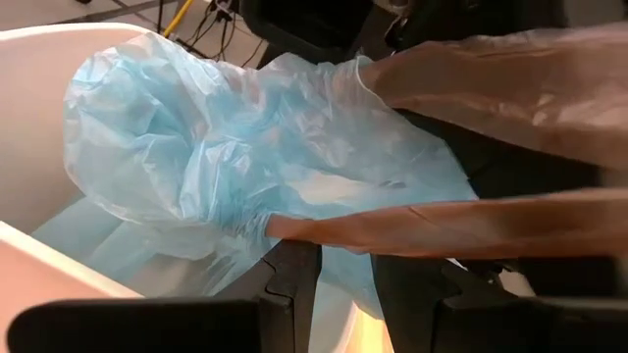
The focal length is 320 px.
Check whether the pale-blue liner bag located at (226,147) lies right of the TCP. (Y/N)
N
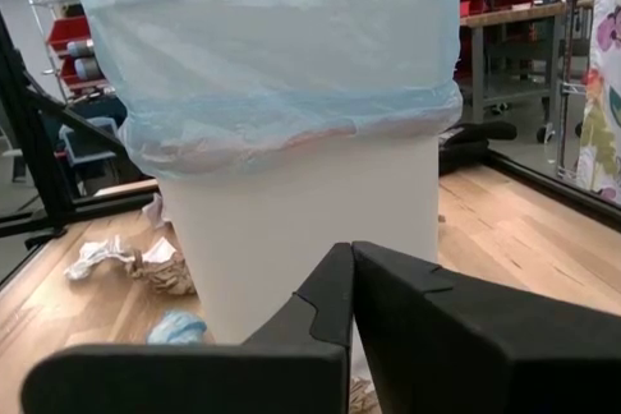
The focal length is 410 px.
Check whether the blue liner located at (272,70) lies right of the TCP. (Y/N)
N
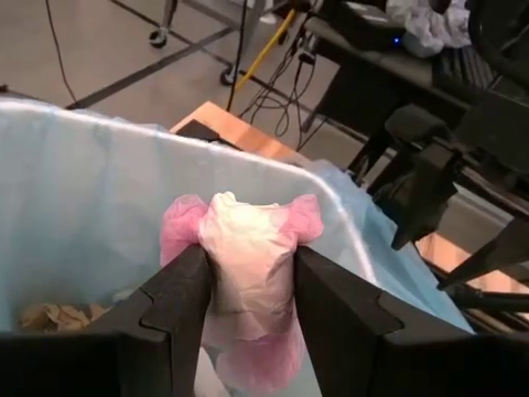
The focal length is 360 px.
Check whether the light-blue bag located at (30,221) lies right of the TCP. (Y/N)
N
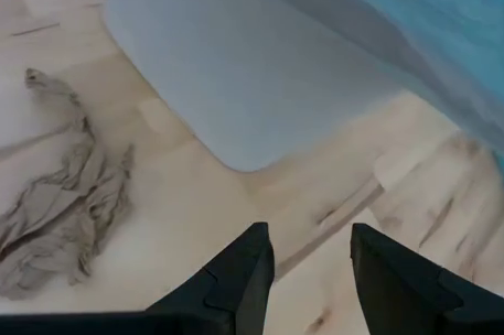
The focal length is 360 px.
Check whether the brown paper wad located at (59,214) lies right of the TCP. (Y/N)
N
